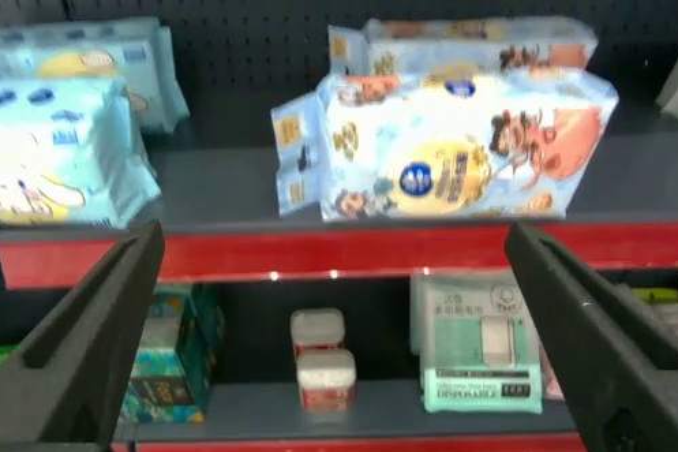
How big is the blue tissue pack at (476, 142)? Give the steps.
Actual span: about 24.5 cm
Edge pixels: (278, 146), (598, 141)
Span in the image = sqrt((598 - 278)^2 + (146 - 141)^2) = 320 px
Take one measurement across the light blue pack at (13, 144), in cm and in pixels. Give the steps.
Actual span: about 12.1 cm
Edge pixels: (13, 79), (13, 223)
Span in the image = 223 - 79 = 144 px
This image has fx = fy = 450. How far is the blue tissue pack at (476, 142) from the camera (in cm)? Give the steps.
Depth = focal length * actual span / span in the image = 450 * 24.5 / 320 = 34.5 cm
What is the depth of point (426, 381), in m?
0.671
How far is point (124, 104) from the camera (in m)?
0.361
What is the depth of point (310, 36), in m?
0.541
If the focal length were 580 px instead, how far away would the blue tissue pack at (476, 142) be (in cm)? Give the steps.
Depth = focal length * actual span / span in the image = 580 * 24.5 / 320 = 44.4 cm
